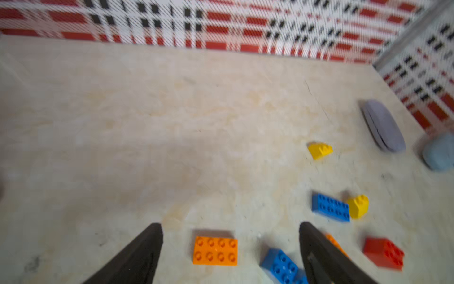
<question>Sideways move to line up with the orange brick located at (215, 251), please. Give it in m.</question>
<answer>0.020 m to the left.</answer>
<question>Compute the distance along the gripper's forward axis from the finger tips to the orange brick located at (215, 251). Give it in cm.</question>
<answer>7.4 cm.</answer>
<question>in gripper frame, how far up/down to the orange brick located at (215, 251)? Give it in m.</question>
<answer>0.148 m down.</answer>
